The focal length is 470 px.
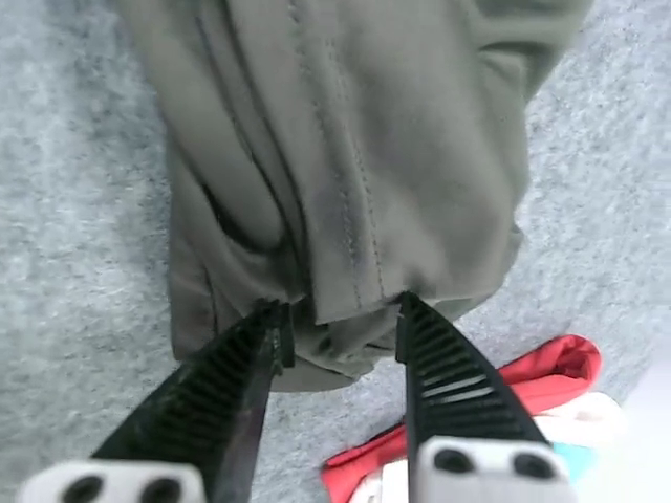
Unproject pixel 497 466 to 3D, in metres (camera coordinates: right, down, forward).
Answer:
(0.026, 0.035, 0.075)

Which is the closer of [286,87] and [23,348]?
[286,87]

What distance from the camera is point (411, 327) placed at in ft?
0.380

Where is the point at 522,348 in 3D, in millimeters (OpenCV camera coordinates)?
(115, 61, 284)

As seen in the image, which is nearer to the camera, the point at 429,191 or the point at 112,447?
the point at 112,447

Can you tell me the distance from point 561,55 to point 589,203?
0.111 metres

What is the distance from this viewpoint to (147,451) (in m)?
0.080

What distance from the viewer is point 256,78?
9.8 centimetres

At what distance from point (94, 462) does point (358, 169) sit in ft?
0.252

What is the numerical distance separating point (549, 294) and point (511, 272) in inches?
1.84

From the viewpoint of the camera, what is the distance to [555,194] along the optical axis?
0.718 feet

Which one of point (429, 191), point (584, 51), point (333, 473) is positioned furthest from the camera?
point (333, 473)

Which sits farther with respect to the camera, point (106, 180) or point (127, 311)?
point (127, 311)

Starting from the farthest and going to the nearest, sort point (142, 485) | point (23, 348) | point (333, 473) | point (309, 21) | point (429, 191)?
1. point (333, 473)
2. point (23, 348)
3. point (429, 191)
4. point (309, 21)
5. point (142, 485)

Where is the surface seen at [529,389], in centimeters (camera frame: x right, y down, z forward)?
(10.6, 7.6, 25.4)

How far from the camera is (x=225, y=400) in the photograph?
9.4 cm

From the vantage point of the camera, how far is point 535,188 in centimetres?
21.0

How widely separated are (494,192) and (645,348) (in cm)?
35.1

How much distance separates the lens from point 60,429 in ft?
0.521

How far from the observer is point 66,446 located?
0.539 feet

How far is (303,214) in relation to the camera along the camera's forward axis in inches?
4.61

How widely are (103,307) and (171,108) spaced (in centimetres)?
7.2

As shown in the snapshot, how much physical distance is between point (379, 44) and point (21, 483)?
0.598 feet
